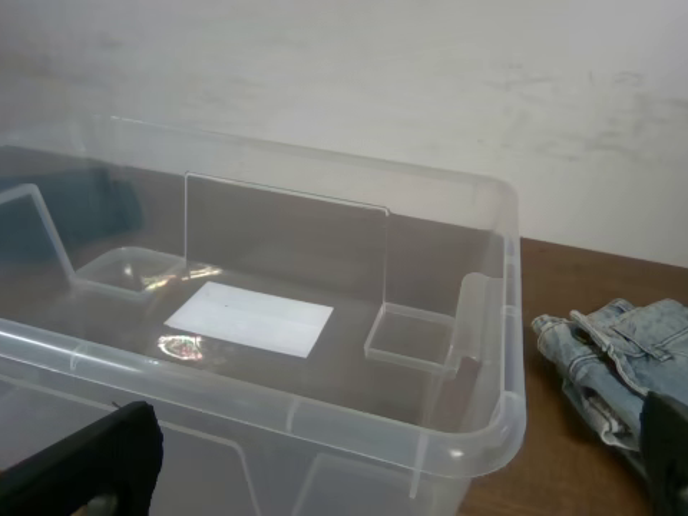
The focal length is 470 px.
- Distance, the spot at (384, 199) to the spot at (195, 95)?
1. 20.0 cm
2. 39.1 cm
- 2
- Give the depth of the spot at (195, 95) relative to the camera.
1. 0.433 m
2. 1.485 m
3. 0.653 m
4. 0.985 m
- 3
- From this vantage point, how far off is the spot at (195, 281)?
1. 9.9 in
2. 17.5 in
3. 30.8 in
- 2
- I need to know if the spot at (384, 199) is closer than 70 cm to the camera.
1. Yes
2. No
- 1
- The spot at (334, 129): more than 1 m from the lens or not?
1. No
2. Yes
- 1
